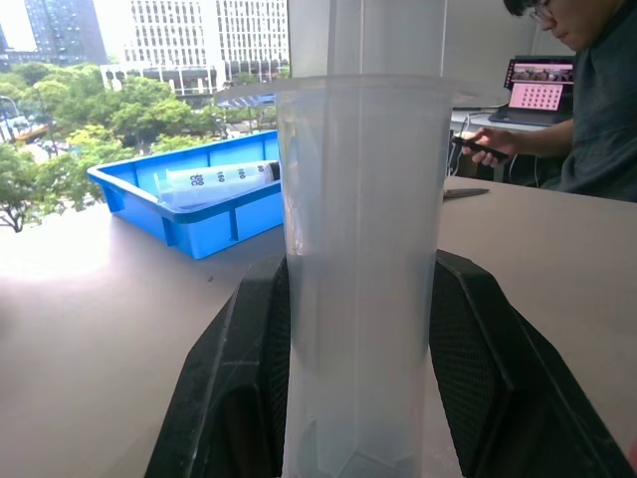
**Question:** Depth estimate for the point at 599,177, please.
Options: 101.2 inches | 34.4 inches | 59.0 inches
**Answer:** 34.4 inches

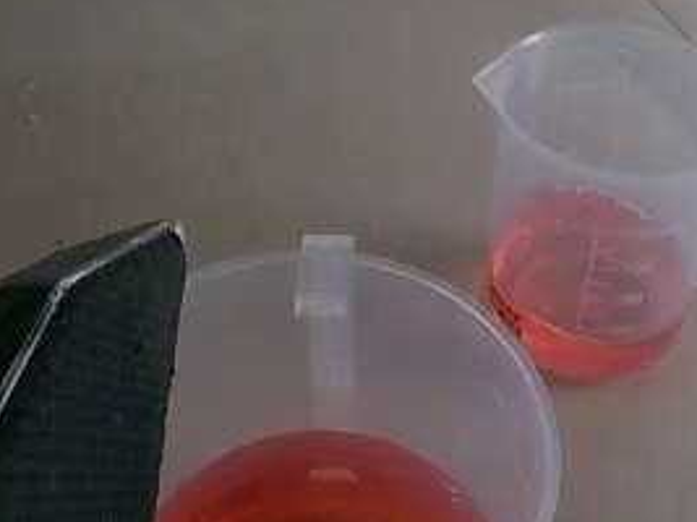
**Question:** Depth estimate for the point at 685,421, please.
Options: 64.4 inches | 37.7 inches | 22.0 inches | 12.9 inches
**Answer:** 12.9 inches

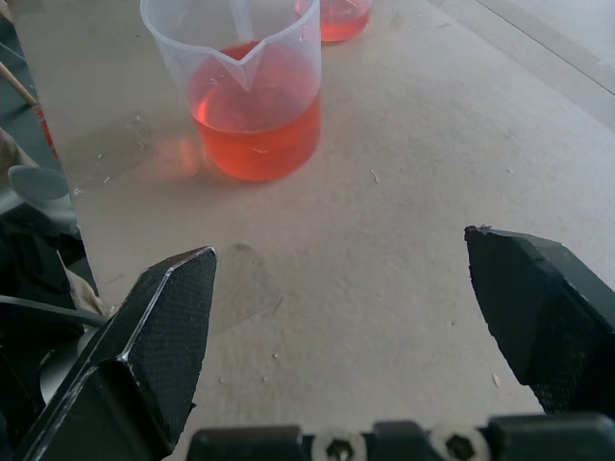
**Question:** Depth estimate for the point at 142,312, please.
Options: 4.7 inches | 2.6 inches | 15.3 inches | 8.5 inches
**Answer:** 2.6 inches

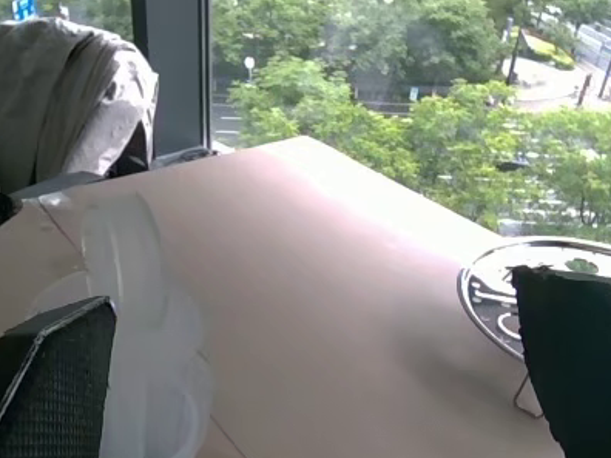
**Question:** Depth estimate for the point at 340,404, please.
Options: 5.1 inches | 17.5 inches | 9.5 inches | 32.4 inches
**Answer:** 17.5 inches

